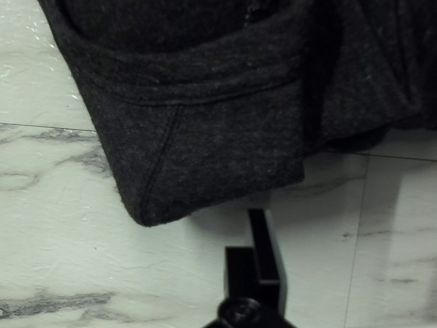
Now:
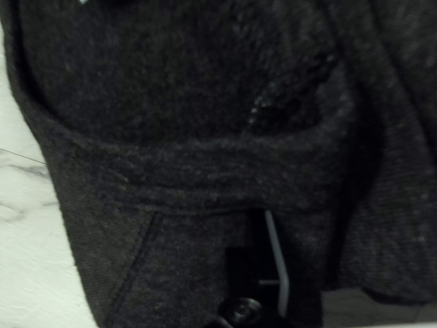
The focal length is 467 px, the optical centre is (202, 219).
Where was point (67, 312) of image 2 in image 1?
[86, 258]
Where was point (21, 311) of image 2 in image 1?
[42, 271]
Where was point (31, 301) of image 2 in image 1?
[51, 258]
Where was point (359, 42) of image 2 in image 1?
out of view
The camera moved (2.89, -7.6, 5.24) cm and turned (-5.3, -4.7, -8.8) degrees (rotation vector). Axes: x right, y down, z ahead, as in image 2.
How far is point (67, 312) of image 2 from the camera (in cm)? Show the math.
Match in image 1: (86, 258)
Lens distortion: small
With the camera's turn undone = (86, 258) rotated by (5.3, 4.7, 8.8) degrees = (125, 200)
Parallax in y = 200 − 312 = -112 px
Pixels from centre = 200 − 219 = -19 px
Depth = (focal length × move down − pixels from centre × move ahead) / parallax = (467 × (-7.6) − (-19) × 5.24) / (-112) = (-3549.2 − (-99.56)) / (-112) = -3449.64 / (-112) = 30.8 cm
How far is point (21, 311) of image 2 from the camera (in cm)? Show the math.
Match in image 1: (42, 271)
Lens distortion: small
With the camera's turn undone = (42, 271) rotated by (5.3, 4.7, 8.8) degrees = (82, 206)
Parallax in y = 206 − 311 = -105 px
Pixels from centre = 206 − 219 = -13 px
Depth = (focal length × move down − pixels from centre × move ahead) / parallax = (467 × (-7.6) − (-13) × 5.24) / (-105) = (-3549.2 − (-68.12)) / (-105) = -3481.08 / (-105) = 33.2 cm
